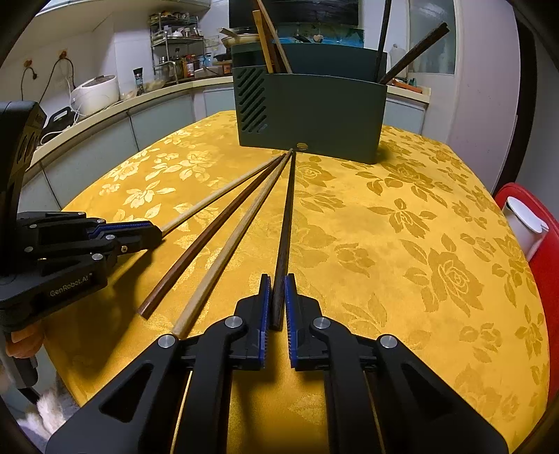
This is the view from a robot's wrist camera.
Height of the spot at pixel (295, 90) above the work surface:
88mm.
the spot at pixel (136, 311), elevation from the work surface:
0mm.
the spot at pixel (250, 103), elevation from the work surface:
68mm.
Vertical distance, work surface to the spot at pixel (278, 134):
23mm.
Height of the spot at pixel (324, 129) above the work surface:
37mm.
